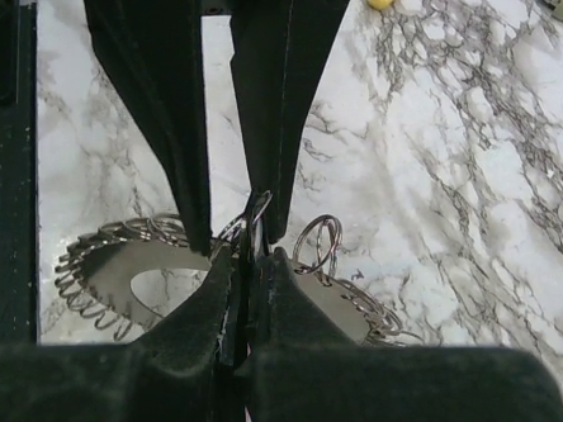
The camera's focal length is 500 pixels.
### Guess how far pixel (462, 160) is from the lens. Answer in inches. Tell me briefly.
Pixel (462, 160) sits 15.9 inches from the camera.

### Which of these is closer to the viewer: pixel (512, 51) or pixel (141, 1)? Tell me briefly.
Of the two, pixel (512, 51) and pixel (141, 1), the one nearest the camera is pixel (141, 1).

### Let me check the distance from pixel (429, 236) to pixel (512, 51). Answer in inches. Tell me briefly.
The direct distance between pixel (429, 236) and pixel (512, 51) works out to 9.0 inches.

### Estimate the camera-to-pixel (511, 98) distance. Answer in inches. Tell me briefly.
Measured from the camera, pixel (511, 98) is 17.4 inches away.

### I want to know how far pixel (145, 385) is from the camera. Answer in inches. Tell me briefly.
Looking through the camera, pixel (145, 385) is about 1.6 inches away.

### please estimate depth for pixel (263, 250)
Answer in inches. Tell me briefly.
Pixel (263, 250) has a depth from the camera of 5.5 inches.

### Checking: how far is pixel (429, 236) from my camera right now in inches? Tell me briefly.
Pixel (429, 236) appears at a camera distance of 14.5 inches.

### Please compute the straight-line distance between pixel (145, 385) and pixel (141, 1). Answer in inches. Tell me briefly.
Between pixel (145, 385) and pixel (141, 1), the distance is 3.3 inches.

